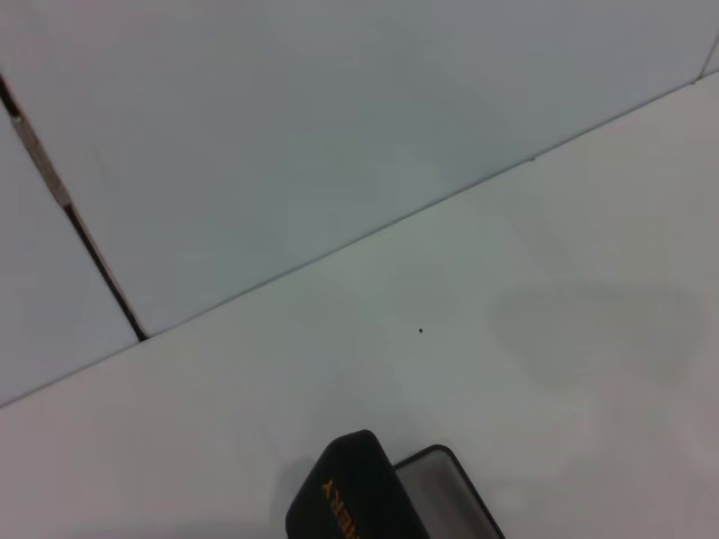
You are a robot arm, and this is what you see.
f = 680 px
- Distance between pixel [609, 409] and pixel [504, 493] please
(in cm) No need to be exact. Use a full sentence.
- Taking depth into account, pixel [609, 409] and pixel [504, 493] are 7 centimetres apart.
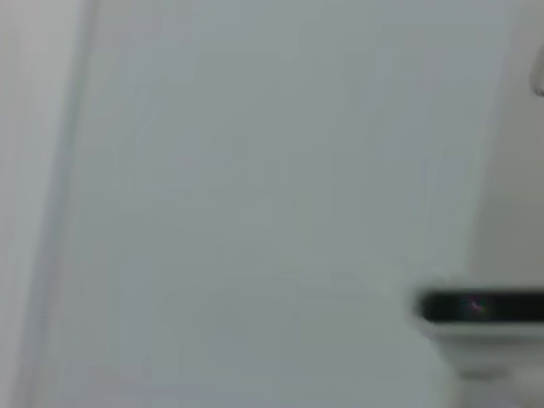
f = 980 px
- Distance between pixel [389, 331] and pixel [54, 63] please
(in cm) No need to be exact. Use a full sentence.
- Taking depth into account, pixel [389, 331] and pixel [54, 63] are 40 centimetres apart.
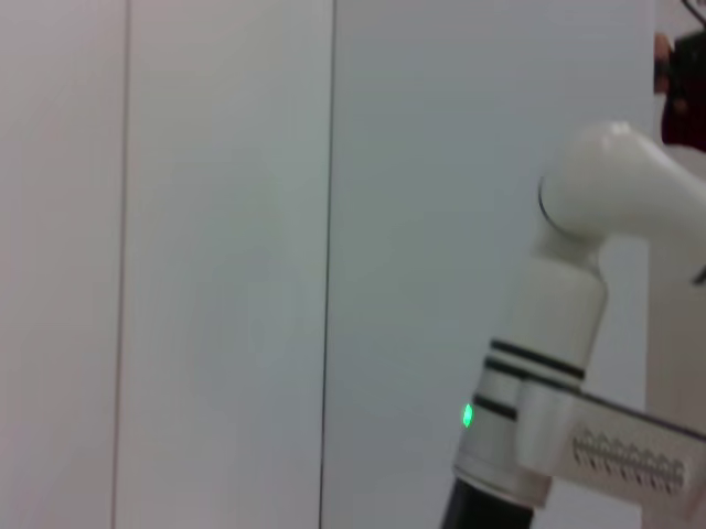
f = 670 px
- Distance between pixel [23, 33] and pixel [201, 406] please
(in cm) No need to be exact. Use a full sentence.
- Taking depth into account, pixel [23, 33] and pixel [201, 406] are 36 centimetres apart.
